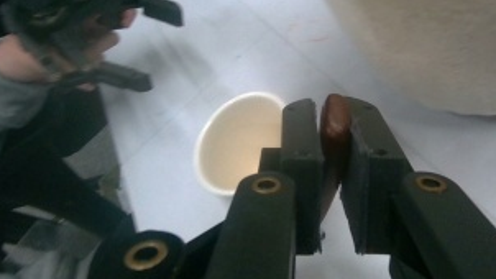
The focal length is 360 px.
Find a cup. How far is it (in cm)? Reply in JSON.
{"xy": [240, 130], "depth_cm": 22.6}
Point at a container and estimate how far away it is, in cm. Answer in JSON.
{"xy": [485, 0], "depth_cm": 11.9}
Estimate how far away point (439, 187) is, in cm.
6.9
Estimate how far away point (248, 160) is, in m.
0.235
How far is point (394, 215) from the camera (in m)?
0.076
